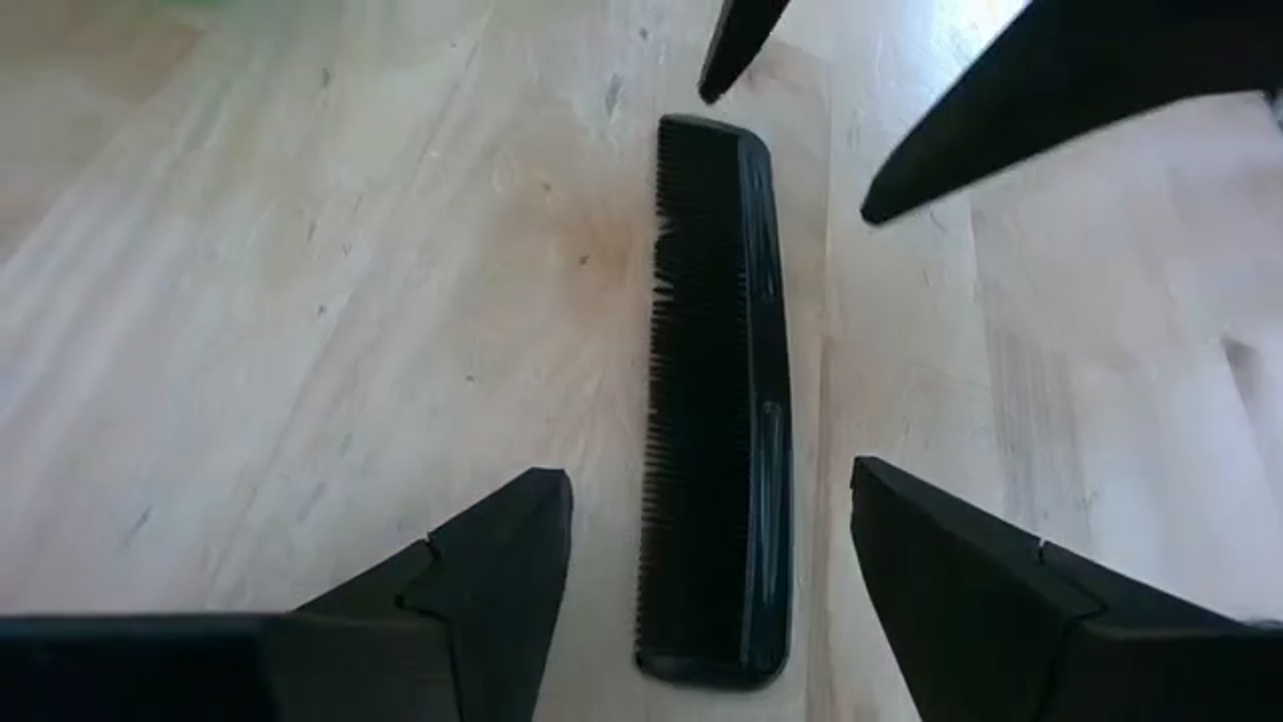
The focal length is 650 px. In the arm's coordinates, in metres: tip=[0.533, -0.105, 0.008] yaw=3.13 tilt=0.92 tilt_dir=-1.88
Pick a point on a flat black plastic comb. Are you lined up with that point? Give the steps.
Flat black plastic comb: at (716, 404)
Going straight down, the gripper lands at: (696, 489)
Gap right in the picture ≈ 0.005 m
Gap up in the picture ≈ 0.017 m
Picture right, in the arm's axes = (cos(yaw), sin(yaw)) = (cos(3.13), sin(3.13)) = (-1.000, 0.012)
Picture up, in the arm's axes = (-sin(yaw), cos(yaw)) = (-0.012, -1.000)
Move = gap right × picture right + gap up × picture up = 0.005 × (-1.000, 0.012) + 0.017 × (-0.012, -1.000) = (-0.005, -0.017) m
New position = tip + move = (0.533, -0.105) + (-0.005, -0.017) = (0.528, -0.122) m
Length of the move = √((-0.005)² + (-0.017)²) = 0.018 m
Lined up (within 0.02 m)? 0.018 < 0.02, so yes
